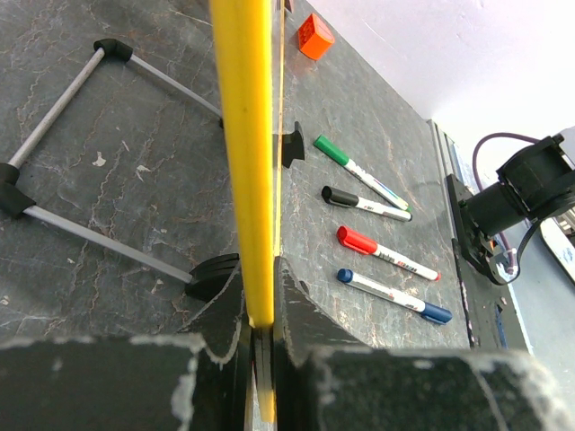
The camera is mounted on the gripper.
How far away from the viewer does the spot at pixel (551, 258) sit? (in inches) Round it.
Approximately 33 in.
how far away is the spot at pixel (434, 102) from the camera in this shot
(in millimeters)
About 791 mm.
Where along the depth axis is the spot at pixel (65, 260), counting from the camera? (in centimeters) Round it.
Approximately 17 cm.
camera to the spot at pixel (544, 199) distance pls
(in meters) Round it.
0.49 m, roughly.
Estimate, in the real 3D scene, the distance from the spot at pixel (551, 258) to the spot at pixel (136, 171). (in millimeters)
Estimated: 900 mm.
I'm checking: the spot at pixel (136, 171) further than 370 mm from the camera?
nope
